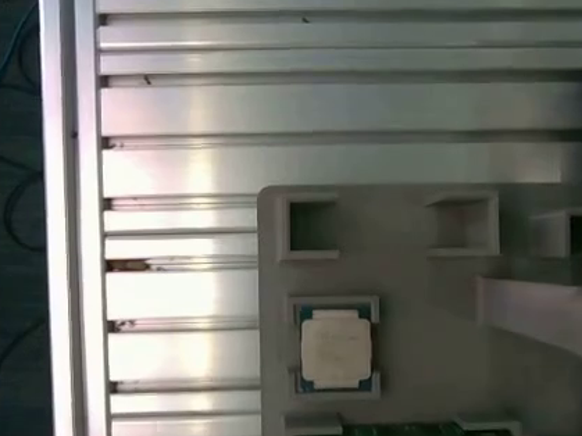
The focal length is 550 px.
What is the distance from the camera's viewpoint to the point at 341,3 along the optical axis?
14.56 inches

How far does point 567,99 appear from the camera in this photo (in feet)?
1.213

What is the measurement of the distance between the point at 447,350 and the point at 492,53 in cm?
19.8

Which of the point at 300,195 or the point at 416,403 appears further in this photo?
the point at 416,403

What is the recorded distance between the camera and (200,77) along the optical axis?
0.366 metres

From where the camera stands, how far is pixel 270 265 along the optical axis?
0.351m

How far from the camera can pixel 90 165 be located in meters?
0.357

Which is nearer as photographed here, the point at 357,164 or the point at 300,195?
the point at 300,195

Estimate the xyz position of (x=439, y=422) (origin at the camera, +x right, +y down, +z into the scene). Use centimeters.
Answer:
(9.7, 13.3, 34.6)

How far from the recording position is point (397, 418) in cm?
34.8

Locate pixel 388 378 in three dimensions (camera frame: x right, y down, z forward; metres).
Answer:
(0.063, 0.104, 0.349)

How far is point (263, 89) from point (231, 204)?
0.255 feet

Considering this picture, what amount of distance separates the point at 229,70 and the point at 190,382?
0.206m

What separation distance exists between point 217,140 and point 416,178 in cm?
13.2

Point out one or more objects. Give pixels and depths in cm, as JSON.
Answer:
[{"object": "thin green strip", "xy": [402, 433], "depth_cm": 33.7}]

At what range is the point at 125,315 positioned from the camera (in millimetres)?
353

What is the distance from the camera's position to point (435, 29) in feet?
1.216
